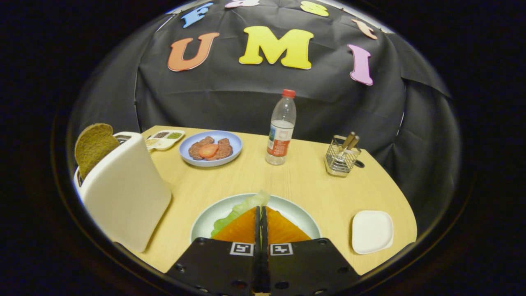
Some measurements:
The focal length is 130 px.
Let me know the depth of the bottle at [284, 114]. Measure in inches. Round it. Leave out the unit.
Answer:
12
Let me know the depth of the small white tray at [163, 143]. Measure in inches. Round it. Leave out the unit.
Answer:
15
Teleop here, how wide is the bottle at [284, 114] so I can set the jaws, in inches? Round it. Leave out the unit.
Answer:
2
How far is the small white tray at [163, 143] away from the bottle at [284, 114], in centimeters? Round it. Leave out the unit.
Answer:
45
